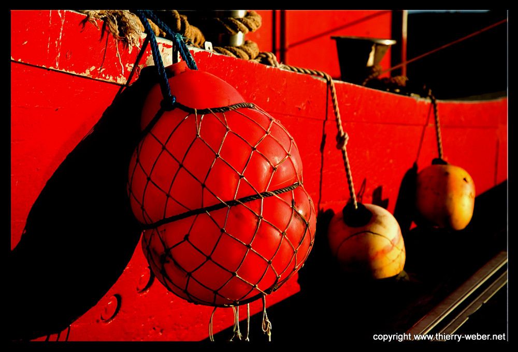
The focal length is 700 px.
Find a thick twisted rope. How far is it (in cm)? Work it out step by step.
Pixel: (238, 24)
Endpoints: (211, 25), (261, 20)
Size in pixels = sqrt((261 - 211)**2 + (25 - 20)**2) = 50 px
Real size ~ 20.6 cm
Depth = focal length * real size / size in pixels = 700 * 20.6 / 50 = 288.4 cm
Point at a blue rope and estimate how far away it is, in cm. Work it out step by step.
Pixel: (158, 63)
Endpoints: (142, 11), (171, 108)
Size in pixels = sqrt((171 - 142)**2 + (108 - 11)**2) = 101 px
Real size ~ 31.4 cm
Depth = focal length * real size / size in pixels = 700 * 31.4 / 101 = 217.6 cm
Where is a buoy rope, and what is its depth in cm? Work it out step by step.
Pixel: (335, 108)
Endpoints: (270, 53), (357, 208)
Size in pixels = sqrt((357 - 270)**2 + (208 - 53)**2) = 178 px
Real size ~ 78.4 cm
Depth = focal length * real size / size in pixels = 700 * 78.4 / 178 = 308.3 cm
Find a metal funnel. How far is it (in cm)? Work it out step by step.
Pixel: (359, 56)
Endpoints: (340, 69), (391, 39)
Size in pixels = sqrt((391 - 340)**2 + (69 - 39)**2) = 59 px
Real size ~ 32.9 cm
Depth = focal length * real size / size in pixels = 700 * 32.9 / 59 = 390.3 cm
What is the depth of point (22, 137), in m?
2.063
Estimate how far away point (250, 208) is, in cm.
200.1
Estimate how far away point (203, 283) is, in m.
2.031
